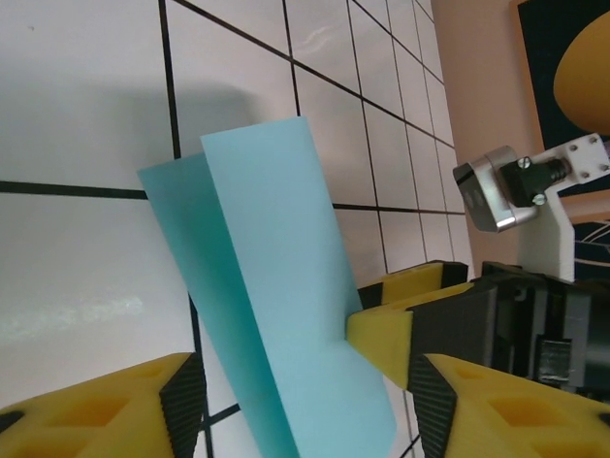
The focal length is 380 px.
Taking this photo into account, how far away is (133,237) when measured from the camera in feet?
0.50

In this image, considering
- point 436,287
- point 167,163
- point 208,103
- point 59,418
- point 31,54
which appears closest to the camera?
point 59,418

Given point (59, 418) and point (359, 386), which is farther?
point (359, 386)

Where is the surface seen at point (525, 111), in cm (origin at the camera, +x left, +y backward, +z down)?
(-33.1, -57.4, -17.7)

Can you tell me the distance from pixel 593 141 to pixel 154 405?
0.718 ft

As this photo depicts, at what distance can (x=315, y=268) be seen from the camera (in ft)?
0.60

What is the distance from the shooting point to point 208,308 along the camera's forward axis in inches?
6.92

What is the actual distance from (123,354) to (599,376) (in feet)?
0.66

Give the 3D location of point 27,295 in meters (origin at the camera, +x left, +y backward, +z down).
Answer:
(0.088, -0.121, 0.021)

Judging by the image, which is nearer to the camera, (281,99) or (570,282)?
(570,282)

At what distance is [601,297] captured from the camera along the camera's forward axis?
17.0 cm

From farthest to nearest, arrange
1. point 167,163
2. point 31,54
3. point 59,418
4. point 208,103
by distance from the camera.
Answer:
point 208,103 → point 167,163 → point 31,54 → point 59,418

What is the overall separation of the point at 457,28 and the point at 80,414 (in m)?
0.73

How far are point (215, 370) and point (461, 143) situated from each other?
57.2 centimetres

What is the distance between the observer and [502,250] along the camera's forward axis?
58.7cm

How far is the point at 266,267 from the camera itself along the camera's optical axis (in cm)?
16.1

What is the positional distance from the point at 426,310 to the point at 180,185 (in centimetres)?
12.1

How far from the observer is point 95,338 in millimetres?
135

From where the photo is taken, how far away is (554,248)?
0.19m

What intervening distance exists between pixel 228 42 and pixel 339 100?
4.70 inches

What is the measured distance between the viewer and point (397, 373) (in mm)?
168

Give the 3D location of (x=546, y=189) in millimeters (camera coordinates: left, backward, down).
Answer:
(-118, -186, -19)

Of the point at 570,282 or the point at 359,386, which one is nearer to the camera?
the point at 570,282
